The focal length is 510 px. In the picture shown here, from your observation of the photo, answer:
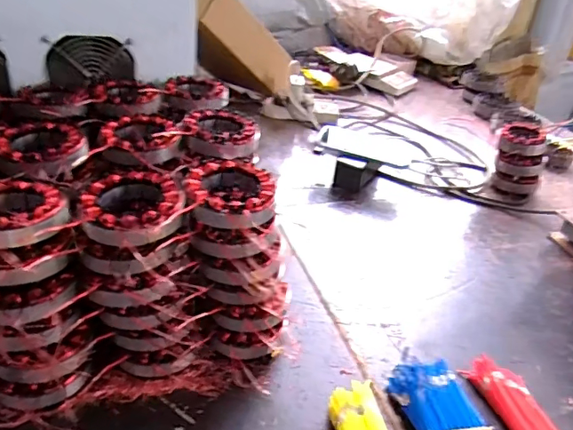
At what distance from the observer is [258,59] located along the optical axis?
3.640ft

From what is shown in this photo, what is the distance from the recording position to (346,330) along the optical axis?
0.589 m

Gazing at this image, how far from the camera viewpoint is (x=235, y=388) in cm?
50.6

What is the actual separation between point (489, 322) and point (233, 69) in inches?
29.73

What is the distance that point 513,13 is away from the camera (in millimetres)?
1730

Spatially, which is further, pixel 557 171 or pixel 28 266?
pixel 557 171

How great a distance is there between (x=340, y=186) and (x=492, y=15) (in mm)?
1110

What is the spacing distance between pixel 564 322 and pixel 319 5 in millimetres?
1239

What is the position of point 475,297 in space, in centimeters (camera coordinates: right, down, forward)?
(25.4, 11.0, 67.7)

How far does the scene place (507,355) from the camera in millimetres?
590

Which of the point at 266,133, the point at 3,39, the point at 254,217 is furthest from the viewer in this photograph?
the point at 266,133

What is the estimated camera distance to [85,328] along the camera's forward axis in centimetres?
48.0

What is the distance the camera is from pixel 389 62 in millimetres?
1482

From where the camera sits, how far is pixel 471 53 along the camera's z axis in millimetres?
1672

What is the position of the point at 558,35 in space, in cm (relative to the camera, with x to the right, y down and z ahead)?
(95.3, -62.8, 177.0)

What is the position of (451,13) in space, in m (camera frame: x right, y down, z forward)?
(0.534, -0.650, 1.631)

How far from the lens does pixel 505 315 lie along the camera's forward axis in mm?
649

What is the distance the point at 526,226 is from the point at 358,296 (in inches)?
15.44

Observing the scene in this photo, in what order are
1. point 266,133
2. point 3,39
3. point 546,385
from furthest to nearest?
point 266,133
point 3,39
point 546,385

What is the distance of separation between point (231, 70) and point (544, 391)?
86.7cm

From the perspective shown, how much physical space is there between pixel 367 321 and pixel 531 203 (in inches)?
20.92

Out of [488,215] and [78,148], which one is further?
[488,215]

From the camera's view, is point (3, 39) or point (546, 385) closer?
point (546, 385)
